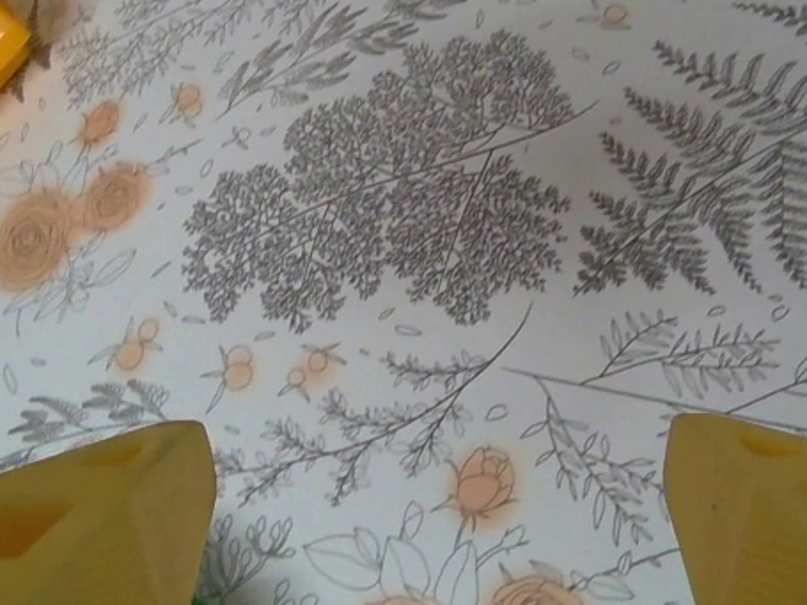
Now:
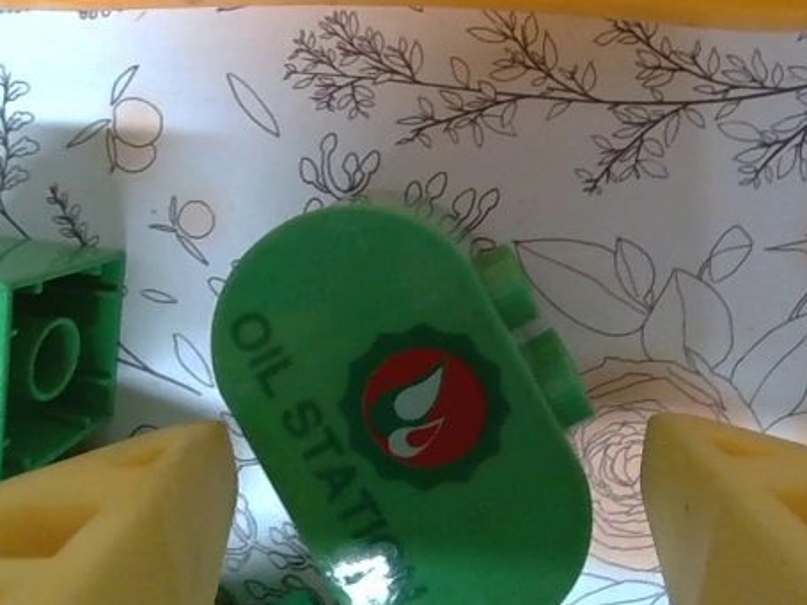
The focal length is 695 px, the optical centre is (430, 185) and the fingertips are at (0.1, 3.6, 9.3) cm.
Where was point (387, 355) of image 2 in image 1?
out of view
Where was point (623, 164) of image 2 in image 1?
[347, 484]
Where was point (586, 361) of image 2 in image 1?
out of view
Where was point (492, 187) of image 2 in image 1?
[287, 517]
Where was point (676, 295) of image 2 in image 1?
[392, 553]
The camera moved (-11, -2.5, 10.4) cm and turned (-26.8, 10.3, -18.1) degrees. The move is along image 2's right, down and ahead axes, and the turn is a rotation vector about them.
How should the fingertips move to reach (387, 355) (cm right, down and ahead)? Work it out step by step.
Match in image 1: out of view, so can't triangulate
Depth ≈ 8.9 cm
Right of the camera = (x - centre x) × depth / focal length = (387 - 430) × 8.9 / 695 = -0.6 cm
Down from the camera = (y - centre y) × depth / focal length = (355 - 185) × 8.9 / 695 = 2.2 cm
Offset = (right, down, depth) - fingertips = (-0.6, 2.2, 8.9) - (0.1, 3.6, 9.3) = (-0.7, -1.4, -0.4) cm
Is that point where the fingertips would close? maybe
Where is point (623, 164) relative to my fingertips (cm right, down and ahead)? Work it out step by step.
Match in image 1: (347, 484)
Lens distortion: small
Without the rotation = (347, 484) rotated by (26.8, -10.3, 18.1) degrees = (190, 93)
Disparity in x = 190 - 623 = -433 px
Pixels from centre = 190 - 430 = -240 px
Depth = (focal length × move right - pixels from centre × move ahead) / disparity = (695 × (-11) - (-240) × 10.4) / (-433) = (-7645 - (-2496)) / (-433) = -5149 / (-433) = 11.9 cm
Right of the camera = (x - centre x) × depth / focal length = (623 - 430) × 11.9 / 695 = 3.3 cm
Down from the camera = (y - centre y) × depth / focal length = (164 - 185) × 11.9 / 695 = -0.4 cm
Offset = (right, down, depth) - fingertips = (3.3, -0.4, 11.9) - (0.1, 3.6, 9.3) = (3.2, -4.0, 2.6) cm
Is that point where the fingertips would close? no
